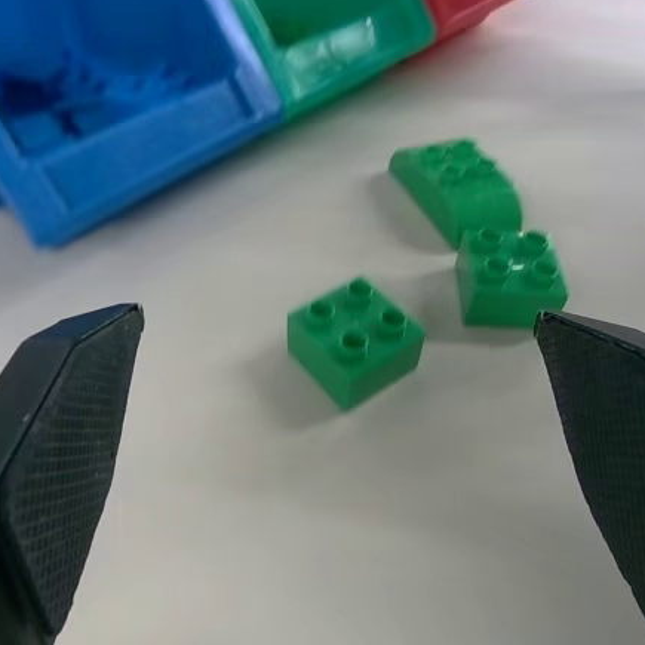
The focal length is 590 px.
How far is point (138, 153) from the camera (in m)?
0.226
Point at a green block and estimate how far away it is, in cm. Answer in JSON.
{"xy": [353, 340], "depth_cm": 18.1}
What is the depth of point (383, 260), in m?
0.238
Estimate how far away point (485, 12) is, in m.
0.361
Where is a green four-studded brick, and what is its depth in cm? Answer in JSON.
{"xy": [512, 280], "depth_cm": 20.2}
